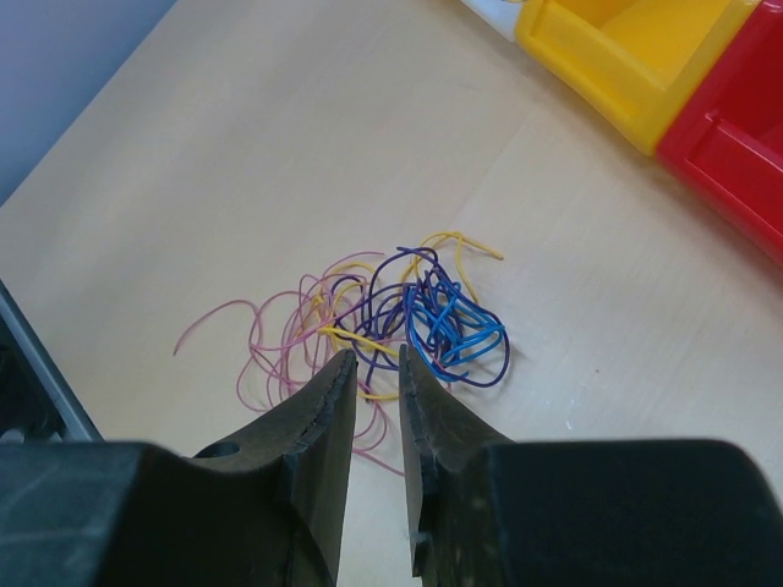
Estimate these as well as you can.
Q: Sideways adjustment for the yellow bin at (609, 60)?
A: Something like 11.1 centimeters right.
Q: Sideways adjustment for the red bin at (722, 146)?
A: Something like 13.9 centimeters right.
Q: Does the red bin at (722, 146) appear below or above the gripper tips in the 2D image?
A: In the 2D image, the red bin at (722, 146) is above the gripper tips.
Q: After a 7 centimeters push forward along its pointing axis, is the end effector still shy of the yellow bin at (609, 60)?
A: yes
